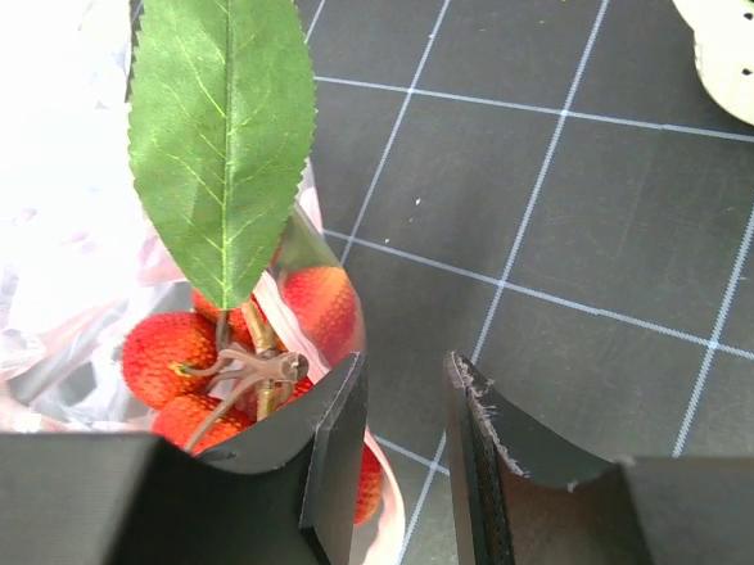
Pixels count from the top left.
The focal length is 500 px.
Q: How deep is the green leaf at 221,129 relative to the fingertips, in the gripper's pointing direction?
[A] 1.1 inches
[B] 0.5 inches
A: A
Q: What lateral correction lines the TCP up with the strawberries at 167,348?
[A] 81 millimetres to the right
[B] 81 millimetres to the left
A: B
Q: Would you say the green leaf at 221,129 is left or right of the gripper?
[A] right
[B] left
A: B
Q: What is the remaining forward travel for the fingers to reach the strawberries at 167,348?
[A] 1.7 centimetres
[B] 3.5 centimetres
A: A
